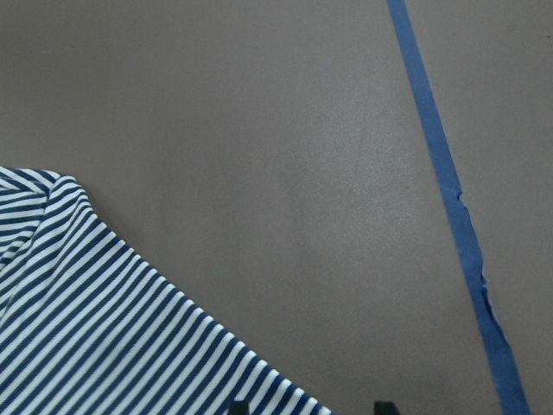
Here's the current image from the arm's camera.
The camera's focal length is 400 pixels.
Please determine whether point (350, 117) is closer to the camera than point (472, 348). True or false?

False.

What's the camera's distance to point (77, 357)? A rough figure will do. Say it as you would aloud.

Eighteen centimetres.

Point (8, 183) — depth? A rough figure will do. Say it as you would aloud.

Twenty-three centimetres.

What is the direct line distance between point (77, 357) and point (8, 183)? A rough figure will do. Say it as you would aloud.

Eleven centimetres.

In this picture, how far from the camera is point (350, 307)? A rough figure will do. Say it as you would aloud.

Eighteen centimetres.

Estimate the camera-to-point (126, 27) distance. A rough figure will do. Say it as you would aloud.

Twenty-seven centimetres.

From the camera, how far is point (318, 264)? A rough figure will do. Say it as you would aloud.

Nineteen centimetres.

